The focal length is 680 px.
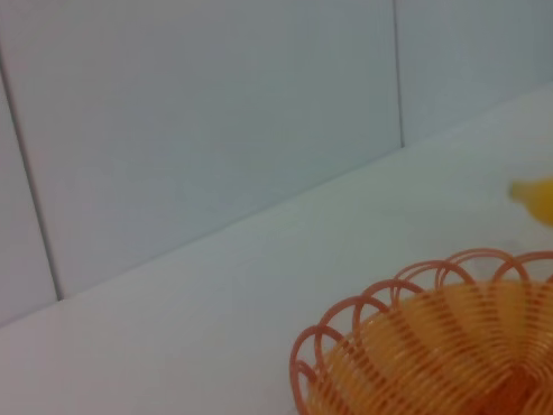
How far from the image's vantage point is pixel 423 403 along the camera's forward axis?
0.313 meters

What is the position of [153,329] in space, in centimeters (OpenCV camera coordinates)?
(-7.6, 7.5, 42.5)

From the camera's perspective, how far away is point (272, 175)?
59.2 cm

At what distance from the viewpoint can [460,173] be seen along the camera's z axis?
0.628 meters

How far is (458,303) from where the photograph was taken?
34.3 cm

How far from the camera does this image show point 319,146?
24.66 inches

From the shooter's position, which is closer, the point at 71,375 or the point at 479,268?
the point at 71,375

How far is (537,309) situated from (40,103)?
318 mm

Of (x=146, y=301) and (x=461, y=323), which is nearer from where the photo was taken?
(x=461, y=323)

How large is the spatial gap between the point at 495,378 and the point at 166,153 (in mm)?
289

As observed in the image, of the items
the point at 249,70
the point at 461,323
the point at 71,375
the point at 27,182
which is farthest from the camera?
the point at 249,70

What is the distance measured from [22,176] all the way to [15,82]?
0.059 metres

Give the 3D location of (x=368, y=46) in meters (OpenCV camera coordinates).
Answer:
(0.088, -0.154, 0.646)

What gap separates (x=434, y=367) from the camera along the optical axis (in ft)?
1.076

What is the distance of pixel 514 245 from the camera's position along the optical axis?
1.564 feet

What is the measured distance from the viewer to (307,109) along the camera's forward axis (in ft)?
1.989

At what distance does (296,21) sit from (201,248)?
20.8cm

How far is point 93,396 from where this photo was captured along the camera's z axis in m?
0.367

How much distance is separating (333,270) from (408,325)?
14.1 centimetres

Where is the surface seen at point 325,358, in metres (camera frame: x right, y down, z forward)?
(0.022, 0.066, 0.303)

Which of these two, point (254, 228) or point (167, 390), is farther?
point (254, 228)

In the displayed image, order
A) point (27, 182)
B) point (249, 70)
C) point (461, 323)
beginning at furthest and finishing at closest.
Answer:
point (249, 70) → point (27, 182) → point (461, 323)

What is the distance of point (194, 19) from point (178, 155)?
101 mm
